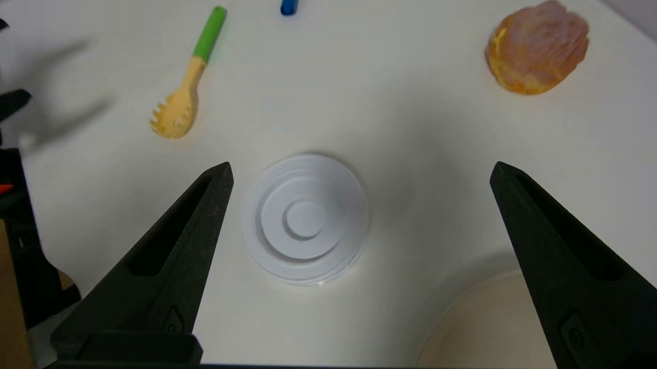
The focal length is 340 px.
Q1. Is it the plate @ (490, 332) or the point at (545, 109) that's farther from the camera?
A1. point at (545, 109)

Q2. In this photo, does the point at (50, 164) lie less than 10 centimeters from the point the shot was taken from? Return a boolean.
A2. False

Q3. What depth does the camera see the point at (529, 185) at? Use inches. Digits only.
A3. 4.3

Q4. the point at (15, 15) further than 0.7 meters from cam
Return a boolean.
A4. False

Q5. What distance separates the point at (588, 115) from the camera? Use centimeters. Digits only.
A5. 32.5

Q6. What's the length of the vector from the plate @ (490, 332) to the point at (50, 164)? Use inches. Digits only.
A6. 16.6

